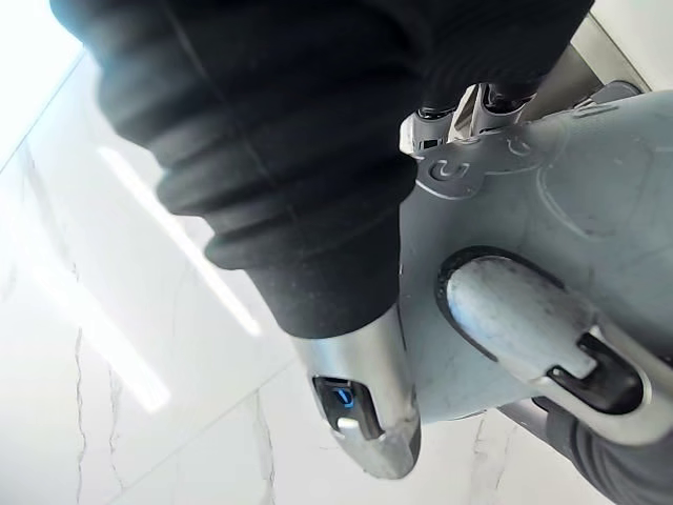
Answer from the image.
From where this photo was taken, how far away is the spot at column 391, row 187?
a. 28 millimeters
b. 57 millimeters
b

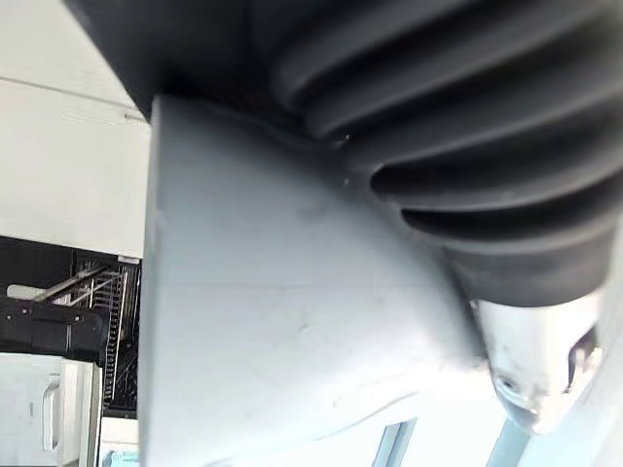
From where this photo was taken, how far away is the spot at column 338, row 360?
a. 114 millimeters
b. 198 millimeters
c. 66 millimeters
c

